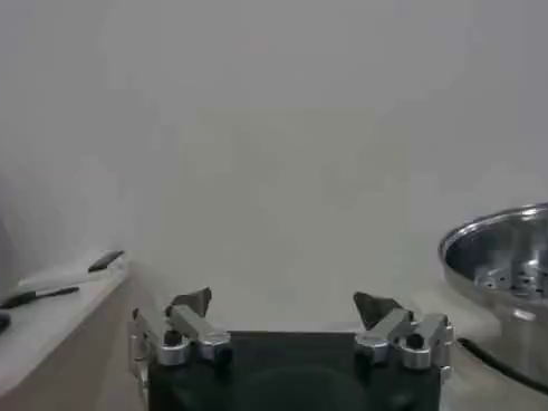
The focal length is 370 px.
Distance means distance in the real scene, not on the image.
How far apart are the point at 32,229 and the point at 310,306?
1.806 feet

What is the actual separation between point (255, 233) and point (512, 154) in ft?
1.522

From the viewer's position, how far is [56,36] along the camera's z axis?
2.044 feet

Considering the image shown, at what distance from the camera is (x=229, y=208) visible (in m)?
0.674

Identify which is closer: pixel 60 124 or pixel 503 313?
pixel 503 313

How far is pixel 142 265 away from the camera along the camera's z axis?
2.296ft

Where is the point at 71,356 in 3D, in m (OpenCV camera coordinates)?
(-0.414, 0.310, 0.739)

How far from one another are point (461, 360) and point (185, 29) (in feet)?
2.007

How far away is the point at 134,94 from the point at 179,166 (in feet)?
0.483

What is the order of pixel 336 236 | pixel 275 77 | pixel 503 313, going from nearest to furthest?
pixel 503 313
pixel 275 77
pixel 336 236

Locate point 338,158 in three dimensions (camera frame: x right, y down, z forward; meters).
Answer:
(0.113, -0.083, 0.650)

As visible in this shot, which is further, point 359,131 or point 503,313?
point 359,131

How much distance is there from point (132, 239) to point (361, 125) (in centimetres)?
46.7

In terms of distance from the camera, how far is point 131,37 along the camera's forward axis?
2.041 ft

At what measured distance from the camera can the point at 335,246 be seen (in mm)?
682

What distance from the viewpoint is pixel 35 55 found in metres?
0.629

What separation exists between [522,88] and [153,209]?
0.664m

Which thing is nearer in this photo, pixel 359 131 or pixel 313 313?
pixel 359 131

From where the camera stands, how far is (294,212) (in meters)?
0.673

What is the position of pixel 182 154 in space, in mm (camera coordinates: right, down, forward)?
(-165, -91, 658)

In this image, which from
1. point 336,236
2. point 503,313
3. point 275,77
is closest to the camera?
point 503,313

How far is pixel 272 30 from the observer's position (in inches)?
24.14

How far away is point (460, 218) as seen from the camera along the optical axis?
0.658 meters
